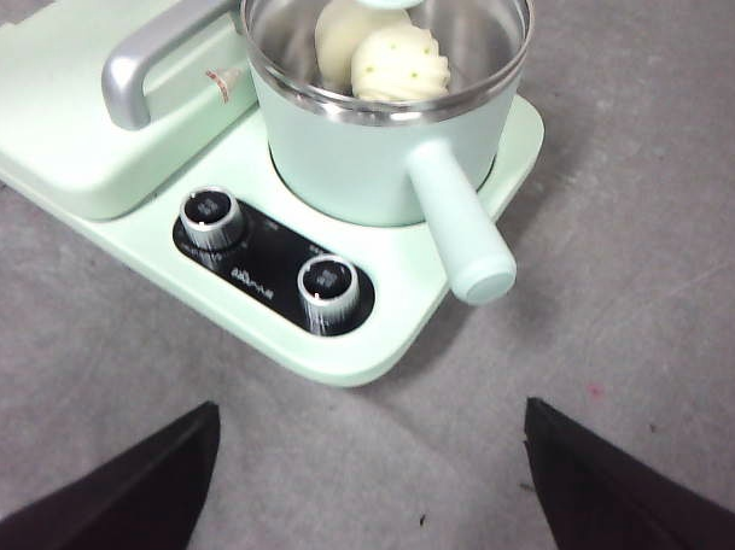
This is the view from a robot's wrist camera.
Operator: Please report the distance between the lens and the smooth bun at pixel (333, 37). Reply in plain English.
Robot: Roughly 32.8 cm from the viewpoint.
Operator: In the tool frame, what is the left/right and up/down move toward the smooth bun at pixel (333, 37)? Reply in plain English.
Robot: You'd go 2.3 cm left and 9.3 cm up.
